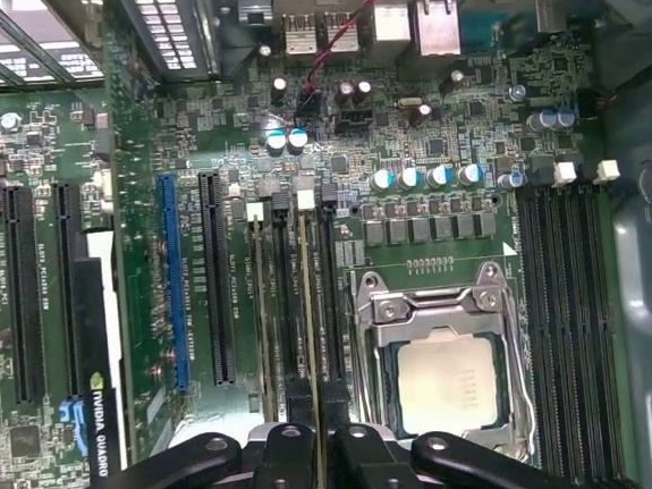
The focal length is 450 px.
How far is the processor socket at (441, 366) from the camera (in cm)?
20.7
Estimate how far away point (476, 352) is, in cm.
19.6
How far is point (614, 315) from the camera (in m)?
0.207
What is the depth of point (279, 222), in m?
0.193
